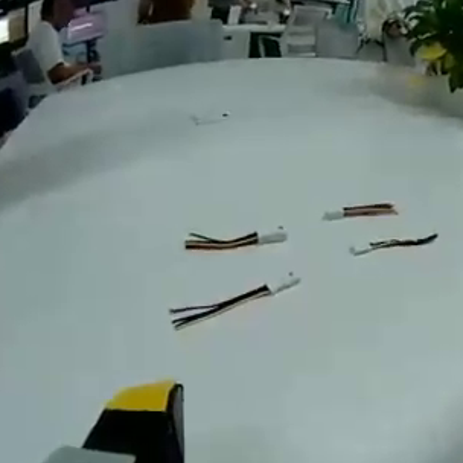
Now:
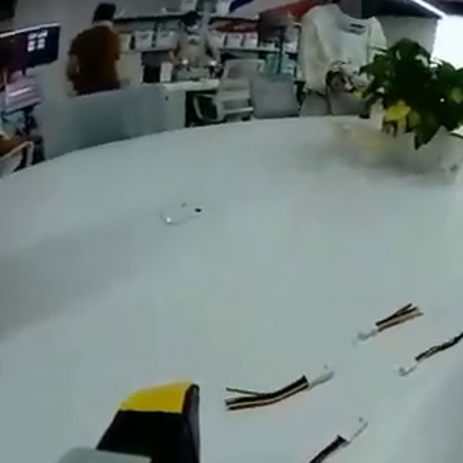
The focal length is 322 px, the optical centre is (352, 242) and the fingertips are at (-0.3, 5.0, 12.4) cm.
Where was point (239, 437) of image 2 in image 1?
[182, 270]
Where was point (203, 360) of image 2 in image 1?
[182, 213]
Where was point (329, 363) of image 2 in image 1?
[285, 225]
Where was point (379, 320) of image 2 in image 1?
[348, 206]
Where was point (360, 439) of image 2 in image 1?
[286, 293]
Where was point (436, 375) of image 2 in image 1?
[390, 263]
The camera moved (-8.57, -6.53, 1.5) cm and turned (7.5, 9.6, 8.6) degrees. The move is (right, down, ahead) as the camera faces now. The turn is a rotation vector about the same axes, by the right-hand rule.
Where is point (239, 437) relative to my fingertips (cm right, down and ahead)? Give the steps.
In image 1: (182, 270)
Lens distortion: significant, but it mostly cancels in the depth
Corrected for the turn = (182, 270) rotated by (-7.5, -9.6, -8.6) degrees = (110, 352)
Disparity in x = 110 − 239 = -129 px
Pixels from centre = 110 − 352 = -242 px
Depth = (focal length × move right − pixels from centre × move ahead) / disparity = (322 × (-8.57) − (-242) × 1.5) / (-129) = (-2759.54 − (-363)) / (-129) = -2396.54 / (-129) = 18.6 cm
Right of the camera ≈ -8.0 cm
Down from the camera ≈ 13.8 cm
From the fingertips = (right, down, depth) − fingertips = (-8.0, 13.8, 18.6) − (-0.3, 5.0, 12.4) = (-7.7, 8.8, 6.2) cm
If I closed now, would that point be between the fingertips? no
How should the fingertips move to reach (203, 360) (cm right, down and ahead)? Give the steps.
In image 1: (182, 213)
Lens distortion: significant, but it mostly cancels in the depth
Corrected for the turn = (182, 213) rotated by (-7.5, -9.6, -8.6) degrees = (106, 287)
Disparity in x = 106 − 203 = -97 px
Pixels from centre = 106 − 352 = -246 px
Depth = (focal length × move right − pixels from centre × move ahead) / disparity = (322 × (-8.57) − (-246) × 1.5) / (-97) = (-2759.54 − (-369)) / (-97) = -2390.54 / (-97) = 24.6 cm
Right of the camera ≈ -13.1 cm
Down from the camera ≈ 10.3 cm
From the fingertips = (right, down, depth) − fingertips = (-13.1, 10.3, 24.6) − (-0.3, 5.0, 12.4) = (-12.8, 5.3, 12.2) cm
If I closed now, would that point be between the fingertips? no
